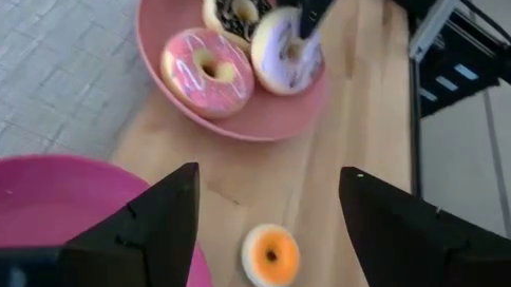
Question: Tell me whether the orange mini donut @ x=269, y=250 needs to go down or up in the image to reach the sprinkled donut @ x=206, y=70.
Answer: up

Question: Compared with 14 cm, is the sprinkled donut @ x=206, y=70 narrower? Reply YES or NO.
Answer: YES.

